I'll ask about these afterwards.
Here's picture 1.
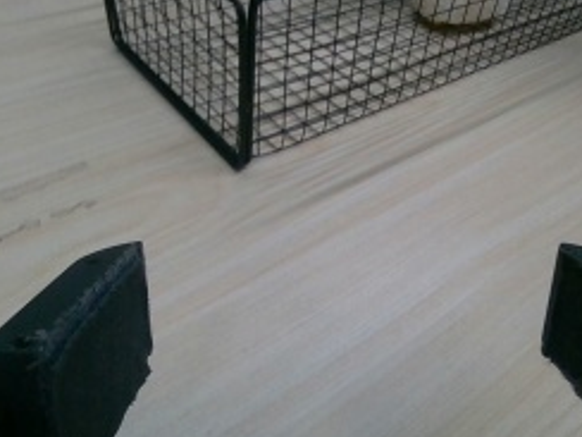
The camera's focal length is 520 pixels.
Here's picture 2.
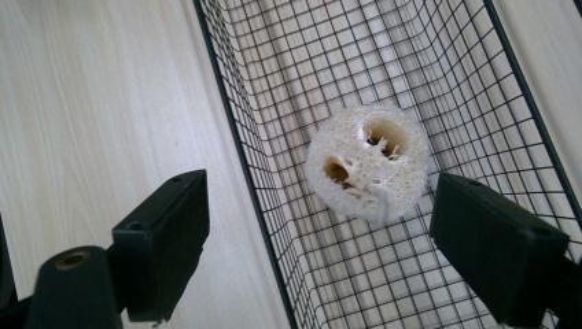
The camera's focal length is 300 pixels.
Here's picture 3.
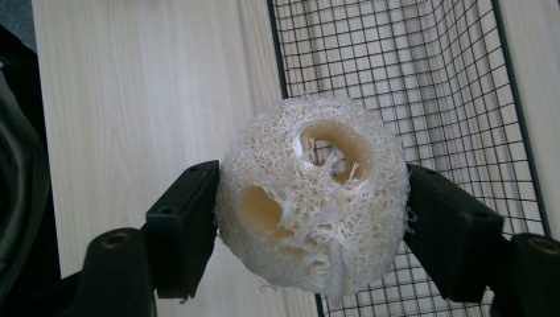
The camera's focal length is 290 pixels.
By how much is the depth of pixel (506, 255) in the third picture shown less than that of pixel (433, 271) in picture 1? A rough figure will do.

6 inches.

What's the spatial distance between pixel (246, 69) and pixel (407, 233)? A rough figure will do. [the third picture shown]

9 inches.

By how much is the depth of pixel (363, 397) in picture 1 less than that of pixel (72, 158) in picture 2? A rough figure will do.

3 inches.

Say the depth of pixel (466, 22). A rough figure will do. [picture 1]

14 inches.

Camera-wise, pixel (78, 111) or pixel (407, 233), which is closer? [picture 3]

Pixel (407, 233).

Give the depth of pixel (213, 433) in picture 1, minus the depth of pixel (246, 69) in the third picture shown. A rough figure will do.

-5 inches.

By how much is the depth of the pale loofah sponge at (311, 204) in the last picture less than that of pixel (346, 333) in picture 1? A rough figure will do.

4 inches.

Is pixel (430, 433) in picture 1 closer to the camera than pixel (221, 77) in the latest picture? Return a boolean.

True

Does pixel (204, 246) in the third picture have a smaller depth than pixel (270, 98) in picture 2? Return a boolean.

True

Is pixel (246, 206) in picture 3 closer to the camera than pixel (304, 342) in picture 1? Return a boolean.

True

